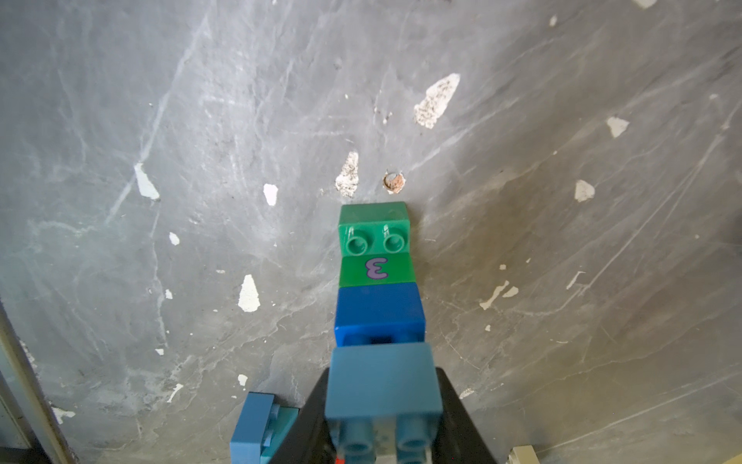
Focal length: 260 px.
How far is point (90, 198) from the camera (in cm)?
11.9
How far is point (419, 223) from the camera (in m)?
0.134
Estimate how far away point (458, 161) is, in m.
0.120
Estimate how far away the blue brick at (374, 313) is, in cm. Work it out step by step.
Real size ~ 3.1 cm
Edges: (335, 316), (423, 311)
Apparent size = sqrt((423 - 335)**2 + (316 - 311)**2) = 88 px
Depth = focal length * real size / apparent size = 260 * 3.1 / 88 = 9.2 cm
